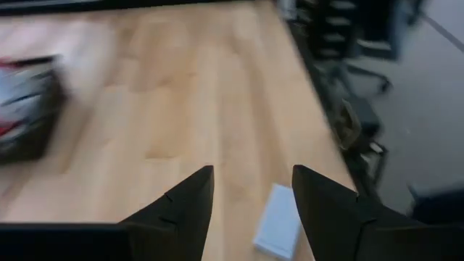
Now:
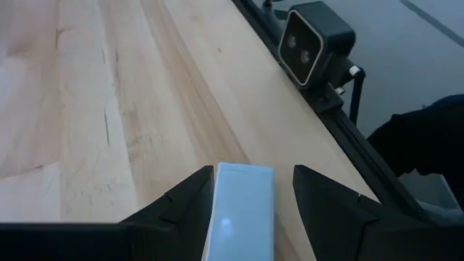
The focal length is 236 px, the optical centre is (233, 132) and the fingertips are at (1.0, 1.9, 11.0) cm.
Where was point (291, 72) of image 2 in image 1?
[338, 138]
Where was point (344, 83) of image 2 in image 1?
[370, 155]
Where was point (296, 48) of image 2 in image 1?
[343, 124]
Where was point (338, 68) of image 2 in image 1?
[365, 144]
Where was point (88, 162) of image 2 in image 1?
[195, 161]
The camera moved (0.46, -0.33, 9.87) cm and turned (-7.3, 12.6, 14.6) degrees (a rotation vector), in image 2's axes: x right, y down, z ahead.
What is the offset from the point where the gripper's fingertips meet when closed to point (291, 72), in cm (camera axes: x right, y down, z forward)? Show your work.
In image 1: (338, 138)
Lens distortion: small
Without the rotation = (338, 138) rotated by (7.3, -12.6, -14.6) degrees = (276, 90)
Parallax in y = 90 − 72 = 18 px
Pixels from centre = 90 − 132 = -42 px
Depth = (focal length × move down − pixels from centre × move ahead) / parallax = (236 × (-0.33) − (-42) × 9.87) / 18 = (-77.88 − (-414.54)) / 18 = 336.66 / 18 = 18.7 cm
Right of the camera = (x − centre x) × depth / focal length = (291 − 233) × 18.7 / 236 = 4.6 cm
Down from the camera = (y − centre y) × depth / focal length = (72 − 132) × 18.7 / 236 = -4.8 cm
From the fingertips = (right, down, depth) − fingertips = (4.6, -4.8, 18.7) − (1.0, 1.9, 11.0) = (3.6, -6.7, 7.7) cm
Is that point where the fingertips would close? no
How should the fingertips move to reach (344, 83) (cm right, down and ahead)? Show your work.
In image 1: (370, 155)
Lens distortion: small
Without the rotation = (370, 155) rotated by (7.3, -12.6, -14.6) degrees = (306, 98)
Parallax in x = 306 − 344 = -38 px
Pixels from centre = 306 − 233 = 73 px
Depth = (focal length × move right − pixels from centre × move ahead) / parallax = (236 × 0.46 − 73 × 9.87) / (-38) = (108.56 − 720.51) / (-38) = -611.95 / (-38) = 16.1 cm
Right of the camera = (x − centre x) × depth / focal length = (344 − 233) × 16.1 / 236 = 7.6 cm
Down from the camera = (y − centre y) × depth / focal length = (83 − 132) × 16.1 / 236 = -3.3 cm
From the fingertips = (right, down, depth) − fingertips = (7.6, -3.3, 16.1) − (1.0, 1.9, 11.0) = (6.6, -5.2, 5.1) cm
Is that point where the fingertips would close? no
